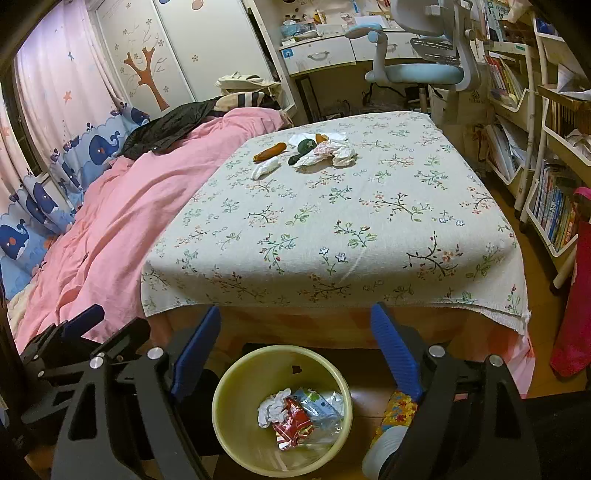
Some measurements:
1. What's the depth to the spot at pixel [264, 54]? Answer in a sentence.
The camera is separated from the spot at pixel [264, 54] by 37.6 inches.
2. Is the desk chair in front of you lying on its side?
No, the desk chair is standing upright.
3. Based on this photo, what's the distance between the spot at pixel [264, 54] and the bin at [236, 373]? Answer in a sentence.
The distance from the spot at pixel [264, 54] to the bin at [236, 373] is 58.4 inches.
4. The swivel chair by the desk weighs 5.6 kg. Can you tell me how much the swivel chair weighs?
The swivel chair weighs 5.6 kg.
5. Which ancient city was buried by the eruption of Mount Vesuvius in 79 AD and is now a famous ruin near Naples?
Pompeii
6. Can you tell how far the bin at [236, 373] is from the camera? Answer in a sentence.
In camera coordinates, the bin at [236, 373] has a depth of 12.8 inches.
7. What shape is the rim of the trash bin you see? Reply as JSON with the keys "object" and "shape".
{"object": "trash bin rim", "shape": "round"}
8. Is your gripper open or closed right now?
My gripper is open.
